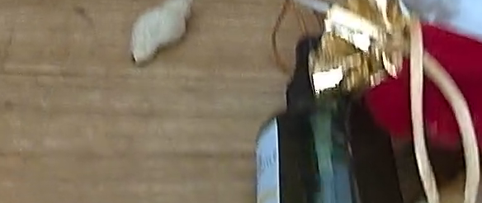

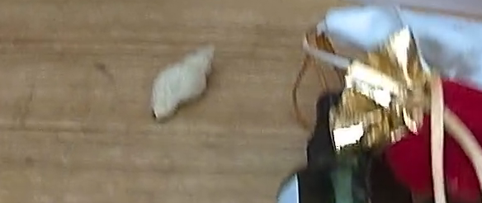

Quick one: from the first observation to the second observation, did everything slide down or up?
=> down
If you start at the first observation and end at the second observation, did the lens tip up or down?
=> up
